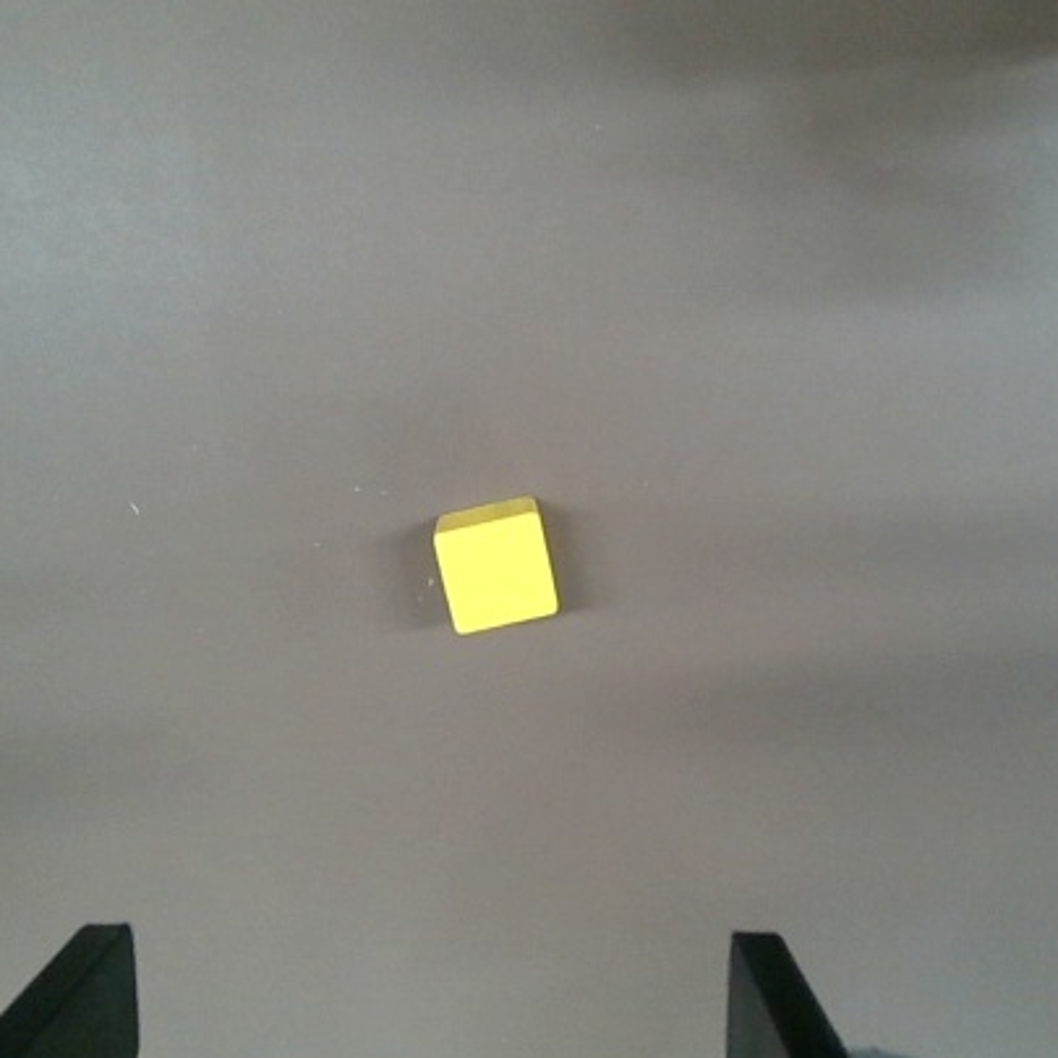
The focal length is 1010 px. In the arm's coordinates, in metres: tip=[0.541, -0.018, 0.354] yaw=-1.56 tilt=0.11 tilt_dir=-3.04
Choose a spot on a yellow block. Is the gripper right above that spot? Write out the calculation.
Yellow block: at (492, 547)
Where the gripper would land: (470, 571)
Error right in the picture ≈ 0.010 m
Error up in the picture ≈ 0.011 m
Picture right, in the arm's axes = (cos(yaw), sin(yaw)) = (cos(-1.56), sin(-1.56)) = (0.011, -1.000)
Picture up, in the arm's axes = (-sin(yaw), cos(yaw)) = (1.000, 0.011)
Move = error right · picture right + error up · picture up = 0.010 · (0.011, -1.000) + 0.011 · (1.000, 0.011) = (0.011, -0.010) m
Goal = tip + move = (0.541, -0.018) + (0.011, -0.010) = (0.552, -0.028) m
Length of the move = √(0.011² + (-0.010)²) = 0.015 m
Lined up (within 0.02 m)? 0.015 < 0.02, so yes
